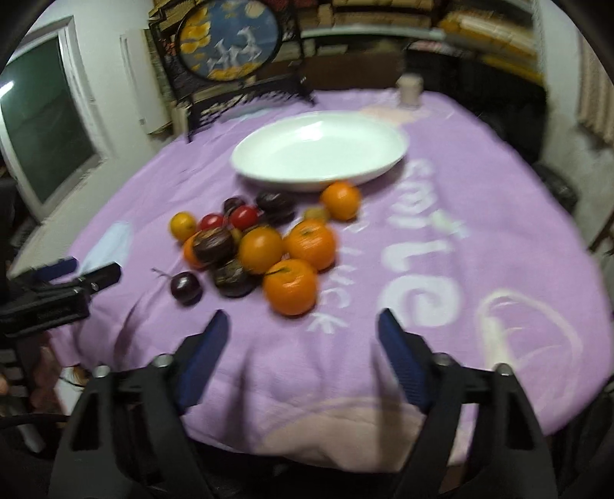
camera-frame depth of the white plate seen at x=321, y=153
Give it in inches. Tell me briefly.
Maybe 12.9 inches.
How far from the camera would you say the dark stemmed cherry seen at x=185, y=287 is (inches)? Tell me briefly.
Looks like 7.1 inches.
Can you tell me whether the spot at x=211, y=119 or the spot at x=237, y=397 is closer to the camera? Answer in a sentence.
The spot at x=237, y=397 is nearer.
